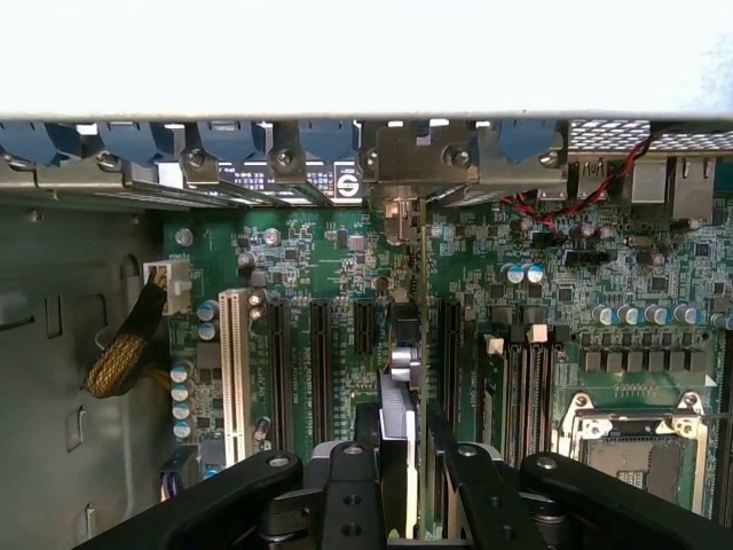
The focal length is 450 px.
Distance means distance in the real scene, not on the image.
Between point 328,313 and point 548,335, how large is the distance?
0.103m

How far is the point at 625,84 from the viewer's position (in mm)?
62

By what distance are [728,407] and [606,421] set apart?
0.064 m

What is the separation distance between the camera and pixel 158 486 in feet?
0.717

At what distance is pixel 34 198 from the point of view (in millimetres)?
124

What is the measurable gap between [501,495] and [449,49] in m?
0.077

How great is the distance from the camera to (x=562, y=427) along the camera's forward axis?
224 mm

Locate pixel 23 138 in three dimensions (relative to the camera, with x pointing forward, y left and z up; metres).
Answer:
(0.089, 0.069, 0.029)

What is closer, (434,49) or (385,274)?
(434,49)

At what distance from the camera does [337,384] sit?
22.2cm

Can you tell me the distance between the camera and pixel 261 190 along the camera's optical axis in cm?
14.4

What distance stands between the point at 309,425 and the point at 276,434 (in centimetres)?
1.7

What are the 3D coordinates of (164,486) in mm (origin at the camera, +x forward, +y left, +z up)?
(198, 89, -92)

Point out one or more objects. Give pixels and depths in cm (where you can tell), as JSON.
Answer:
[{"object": "graphics card", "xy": [399, 389]}, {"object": "main board", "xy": [344, 264], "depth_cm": 21.6}, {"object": "metal end strip", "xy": [396, 218]}, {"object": "processor socket", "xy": [625, 442], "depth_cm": 22.4}]

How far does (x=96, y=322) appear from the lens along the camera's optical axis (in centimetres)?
17.4

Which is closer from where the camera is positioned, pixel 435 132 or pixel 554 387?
pixel 435 132

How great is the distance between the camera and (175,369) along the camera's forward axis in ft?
0.701

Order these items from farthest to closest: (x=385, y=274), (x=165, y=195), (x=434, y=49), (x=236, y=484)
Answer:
(x=385, y=274) → (x=165, y=195) → (x=236, y=484) → (x=434, y=49)
